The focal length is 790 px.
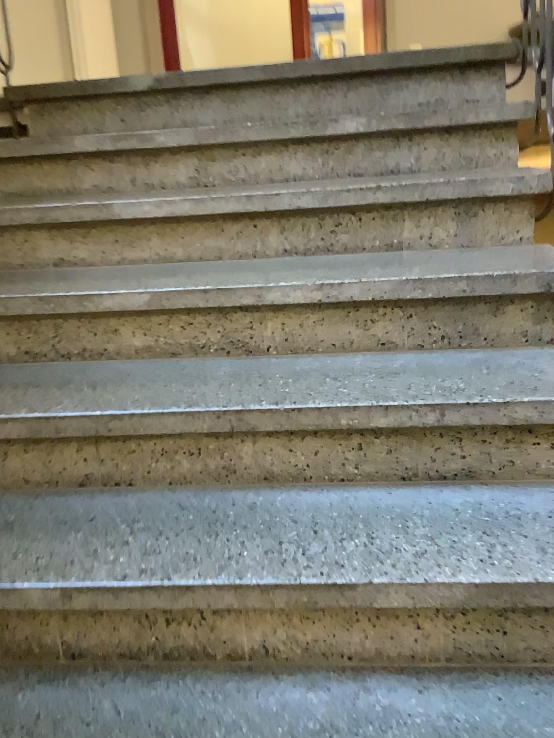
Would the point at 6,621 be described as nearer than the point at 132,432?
Yes

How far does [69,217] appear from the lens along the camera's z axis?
2.08 m

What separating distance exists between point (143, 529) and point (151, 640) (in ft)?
0.59

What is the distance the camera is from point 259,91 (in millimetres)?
2390

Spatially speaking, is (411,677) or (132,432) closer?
(411,677)

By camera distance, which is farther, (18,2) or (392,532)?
(18,2)

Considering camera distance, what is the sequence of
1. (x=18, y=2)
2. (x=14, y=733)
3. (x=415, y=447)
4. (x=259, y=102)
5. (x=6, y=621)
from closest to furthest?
(x=14, y=733) < (x=6, y=621) < (x=415, y=447) < (x=259, y=102) < (x=18, y=2)

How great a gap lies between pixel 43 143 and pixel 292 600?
1699 mm

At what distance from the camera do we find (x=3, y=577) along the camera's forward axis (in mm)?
1271

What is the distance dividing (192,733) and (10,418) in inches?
26.8

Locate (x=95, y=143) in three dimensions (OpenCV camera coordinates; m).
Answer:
(-0.54, -0.67, 2.32)

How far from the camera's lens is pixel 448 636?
123 centimetres

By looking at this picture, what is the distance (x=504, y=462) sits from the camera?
1430 mm

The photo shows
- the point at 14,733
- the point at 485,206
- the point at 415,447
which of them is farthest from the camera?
the point at 485,206

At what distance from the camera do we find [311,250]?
75.8 inches

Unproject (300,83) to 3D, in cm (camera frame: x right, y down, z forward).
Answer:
(7, -88, 240)

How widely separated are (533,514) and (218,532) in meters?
0.52

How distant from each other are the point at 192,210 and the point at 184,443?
76 cm

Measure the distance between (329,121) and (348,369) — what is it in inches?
37.8

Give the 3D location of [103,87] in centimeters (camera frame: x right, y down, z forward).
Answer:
(-57, -93, 257)

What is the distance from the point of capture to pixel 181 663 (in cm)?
129

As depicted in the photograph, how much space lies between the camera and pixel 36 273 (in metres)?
1.96

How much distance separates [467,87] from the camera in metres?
2.27
